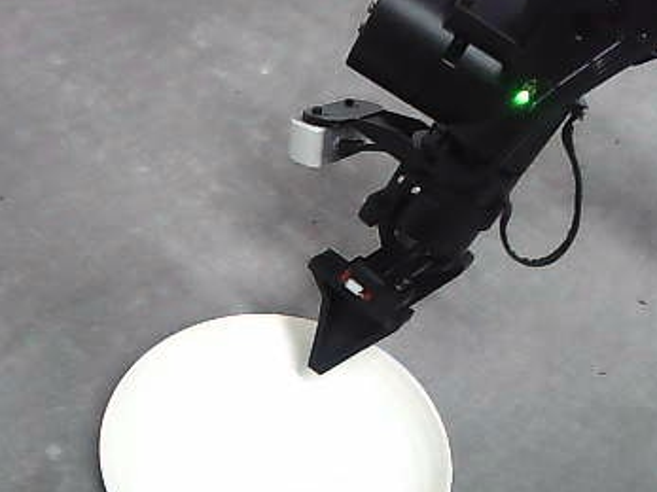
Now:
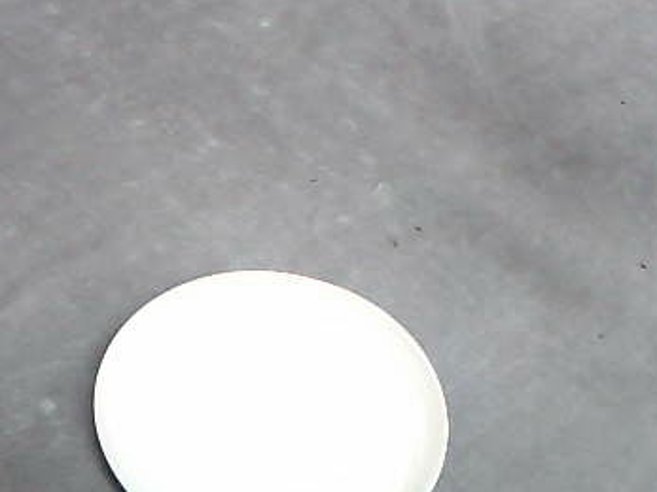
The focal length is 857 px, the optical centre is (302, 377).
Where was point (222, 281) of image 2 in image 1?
[225, 324]
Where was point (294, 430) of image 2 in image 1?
[298, 472]
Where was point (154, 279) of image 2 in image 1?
[158, 323]
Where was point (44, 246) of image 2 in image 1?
[49, 293]
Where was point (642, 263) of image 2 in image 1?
[641, 300]
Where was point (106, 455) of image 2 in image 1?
out of view
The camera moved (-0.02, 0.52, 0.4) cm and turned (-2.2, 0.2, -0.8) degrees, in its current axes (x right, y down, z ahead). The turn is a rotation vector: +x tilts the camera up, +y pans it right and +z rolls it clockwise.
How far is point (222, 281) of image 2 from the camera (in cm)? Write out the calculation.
In image 1: (225, 324)
Lens distortion: small
Corrected for the turn = (225, 324) rotated by (2.2, -0.2, 0.8) degrees = (223, 290)
Disparity in y = 290 - 281 = 9 px, too small to triangulate
Estimated depth: about 55.5 cm
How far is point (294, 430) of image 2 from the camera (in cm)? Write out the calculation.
In image 1: (298, 472)
Lens distortion: small
Corrected for the turn = (298, 472) rotated by (2.2, -0.2, 0.8) degrees = (294, 439)
Disparity in y = 439 - 430 = 9 px, too small to triangulate
Estimated depth: about 50.8 cm
